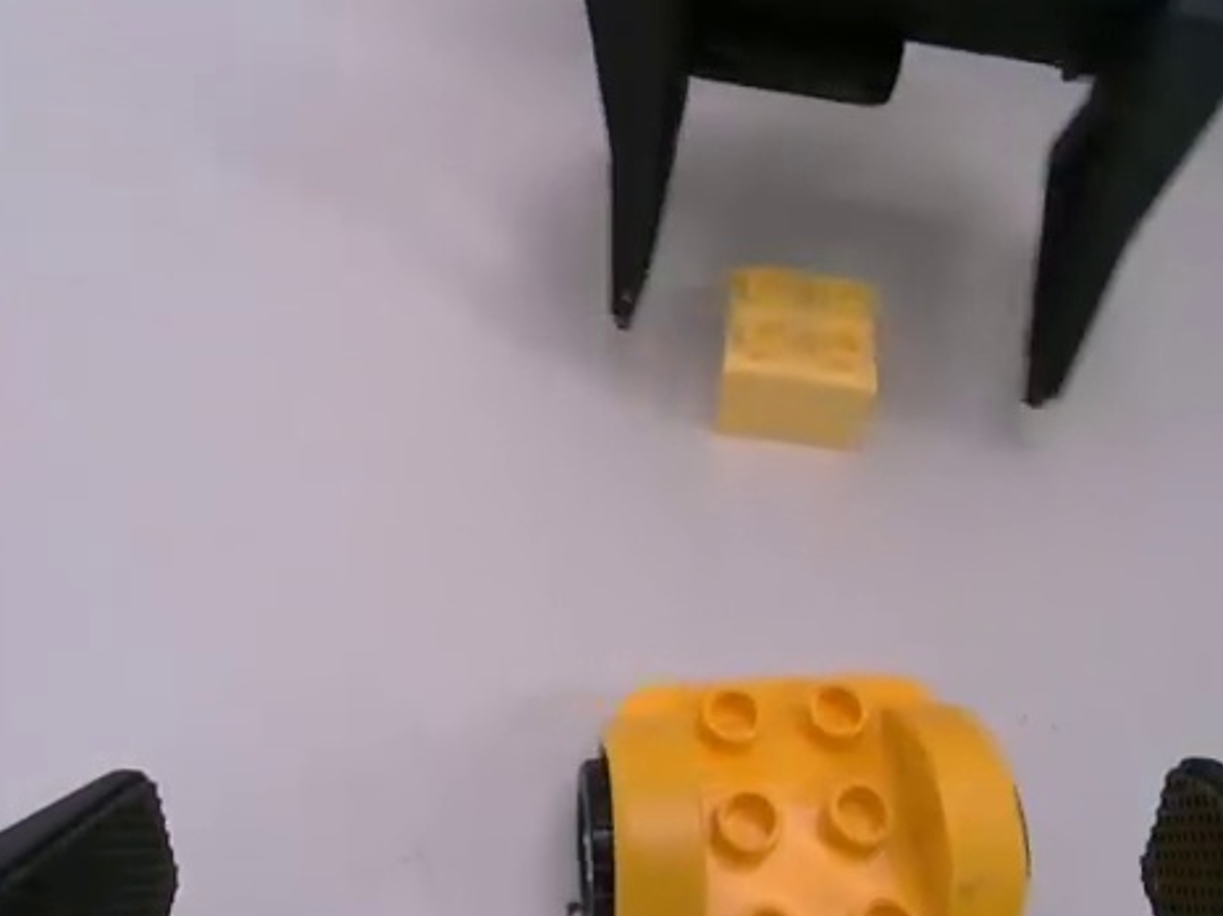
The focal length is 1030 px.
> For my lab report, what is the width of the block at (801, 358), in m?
0.032 metres
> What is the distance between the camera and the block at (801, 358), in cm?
21.3 centimetres
